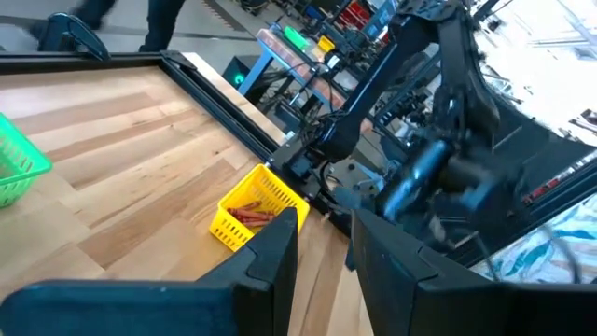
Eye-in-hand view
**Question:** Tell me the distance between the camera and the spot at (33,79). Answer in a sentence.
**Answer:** In this image, the depth of the spot at (33,79) is roughly 39.8 cm.

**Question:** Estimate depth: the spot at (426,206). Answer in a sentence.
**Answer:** The z-distance from the camera to the spot at (426,206) is 36.6 cm.

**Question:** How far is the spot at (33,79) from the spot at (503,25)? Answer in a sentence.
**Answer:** The spot at (33,79) and the spot at (503,25) are 505.0 cm apart.

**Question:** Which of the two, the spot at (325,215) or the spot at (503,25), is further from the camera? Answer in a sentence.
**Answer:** Given the spot at (325,215) and the spot at (503,25), the farther one from the lens is the spot at (503,25).

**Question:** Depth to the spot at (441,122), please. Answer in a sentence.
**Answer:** Looking through the camera, the spot at (441,122) is about 37.2 cm away.

